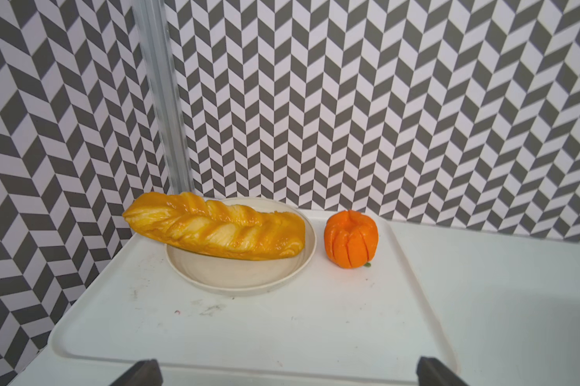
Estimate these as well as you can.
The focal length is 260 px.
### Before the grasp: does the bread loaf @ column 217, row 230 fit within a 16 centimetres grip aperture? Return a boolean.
true

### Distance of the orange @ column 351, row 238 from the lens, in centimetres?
32.4 centimetres

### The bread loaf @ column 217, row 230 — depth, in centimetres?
32.2 centimetres

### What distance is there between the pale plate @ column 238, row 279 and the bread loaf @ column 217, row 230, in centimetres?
6.1 centimetres

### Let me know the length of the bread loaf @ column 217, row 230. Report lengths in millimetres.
230 millimetres

